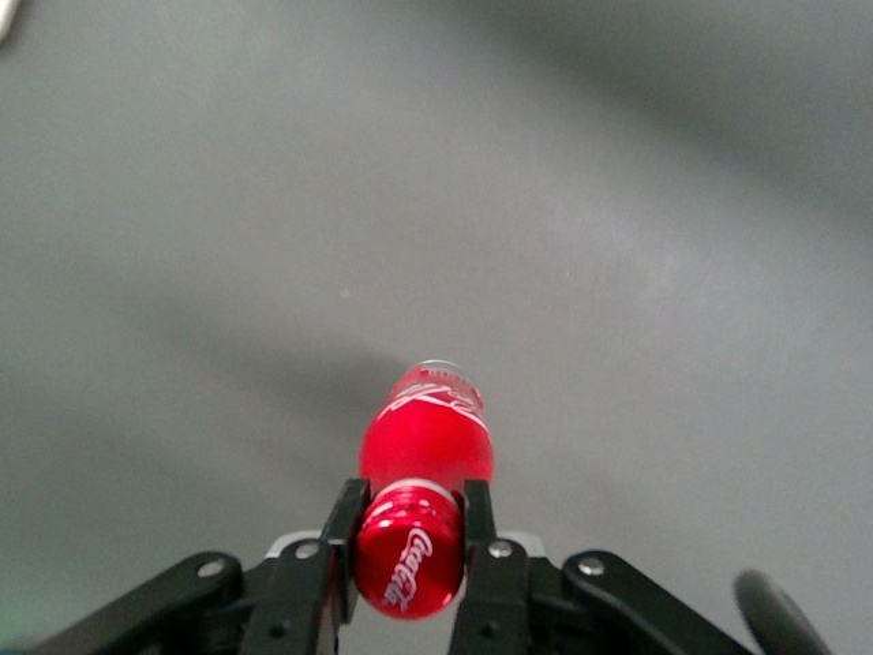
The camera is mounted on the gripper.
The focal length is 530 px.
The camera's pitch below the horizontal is 83 deg.
